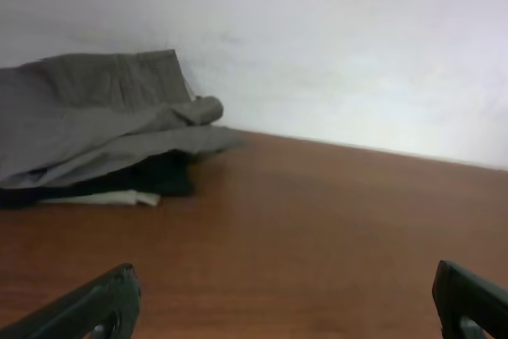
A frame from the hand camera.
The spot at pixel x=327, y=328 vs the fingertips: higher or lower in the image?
The spot at pixel x=327, y=328 is lower in the image.

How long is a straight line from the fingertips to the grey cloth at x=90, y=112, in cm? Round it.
37 cm from the fingertips.

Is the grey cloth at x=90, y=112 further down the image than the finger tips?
No.

